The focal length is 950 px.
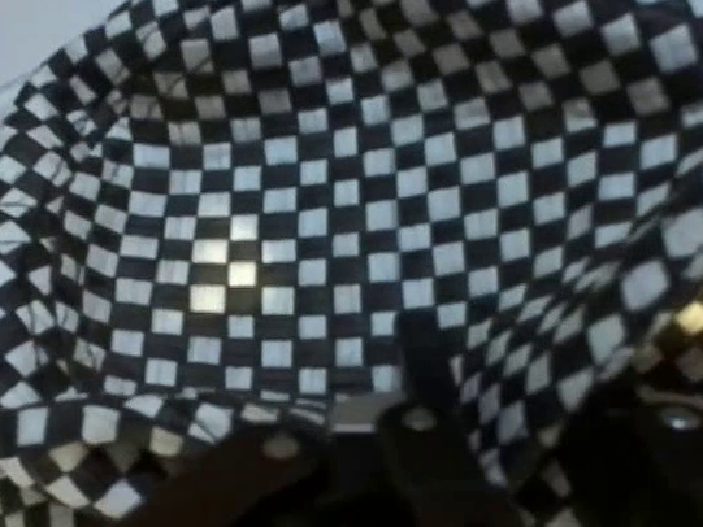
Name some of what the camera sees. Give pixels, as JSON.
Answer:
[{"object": "black-and-white checked hat", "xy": [320, 222]}]

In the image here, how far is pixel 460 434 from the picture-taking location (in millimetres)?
125

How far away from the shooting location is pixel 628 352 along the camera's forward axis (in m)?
0.128

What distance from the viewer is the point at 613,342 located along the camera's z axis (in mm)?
129

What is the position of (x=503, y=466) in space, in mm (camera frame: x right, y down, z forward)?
(22, 29, 138)

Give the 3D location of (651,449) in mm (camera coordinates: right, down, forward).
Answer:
(38, 24, 122)

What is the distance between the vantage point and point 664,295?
12.6 centimetres

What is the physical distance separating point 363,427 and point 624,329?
0.038 m

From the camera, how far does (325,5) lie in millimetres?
226

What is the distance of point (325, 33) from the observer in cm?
22.9

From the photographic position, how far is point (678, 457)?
0.119 m

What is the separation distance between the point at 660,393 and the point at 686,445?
1.5 cm

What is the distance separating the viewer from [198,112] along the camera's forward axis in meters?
0.237
